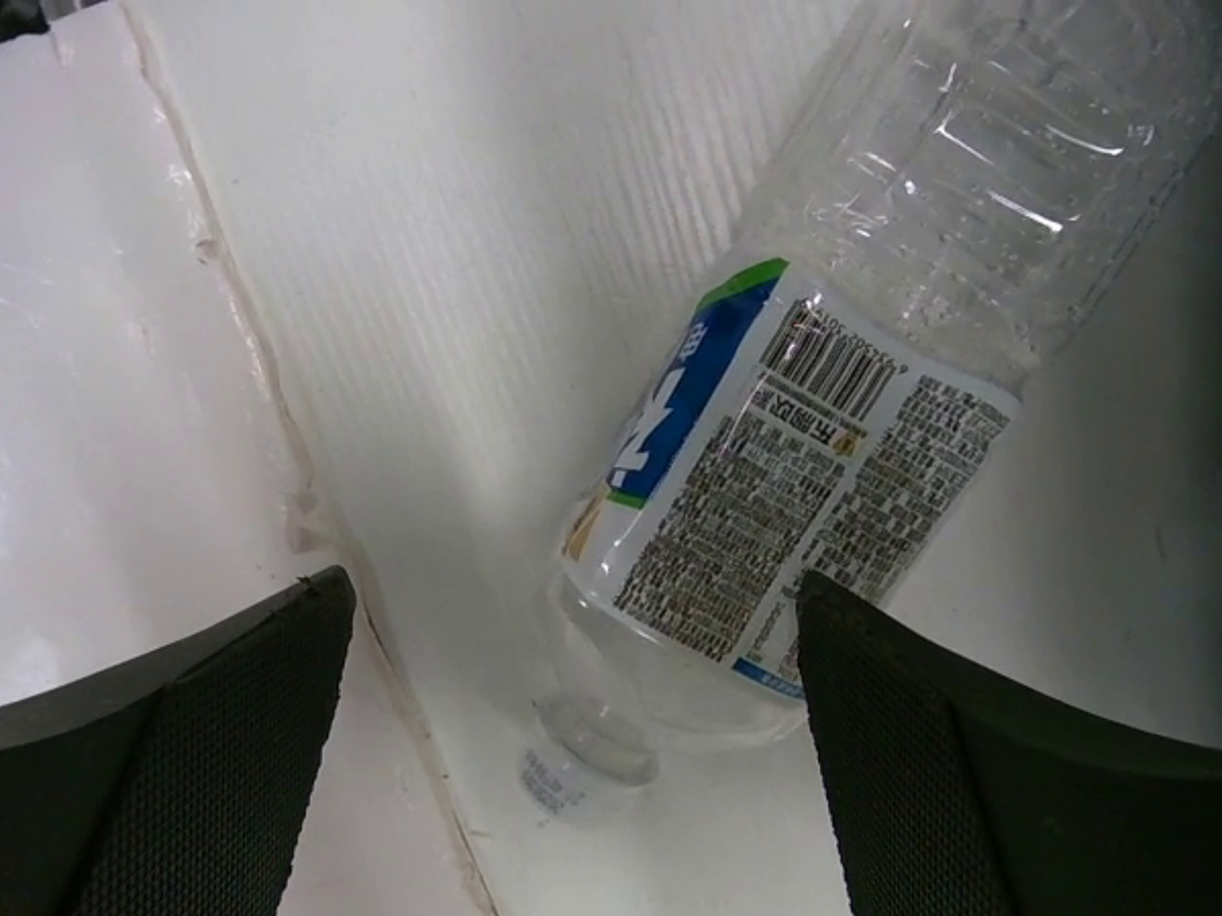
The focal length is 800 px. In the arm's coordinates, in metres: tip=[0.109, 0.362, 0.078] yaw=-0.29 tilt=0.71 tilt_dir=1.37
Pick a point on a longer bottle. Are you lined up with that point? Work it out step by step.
Longer bottle: pixel (984, 154)
Going straight down, the gripper lands at: (600, 521)
Error right in the picture ≈ 0.090 m
Error up in the picture ≈ 0.090 m
Picture right, in the arm's axes = (cos(yaw), sin(yaw)) = (cos(-0.29), sin(-0.29)) = (0.958, -0.286)
Picture up, in the arm's axes = (-sin(yaw), cos(yaw)) = (0.286, 0.958)
Move = error right × picture right + error up × picture up = 0.090 × (0.958, -0.286) + 0.090 × (0.286, 0.958) = (0.112, 0.060) m
Goal = tip + move = (0.109, 0.362) + (0.112, 0.060) = (0.221, 0.422) m
Distance to move = √(0.112² + 0.060²) = 0.127 m
Lined up (within 0.02 m)? 0.127 ≥ 0.02, so no
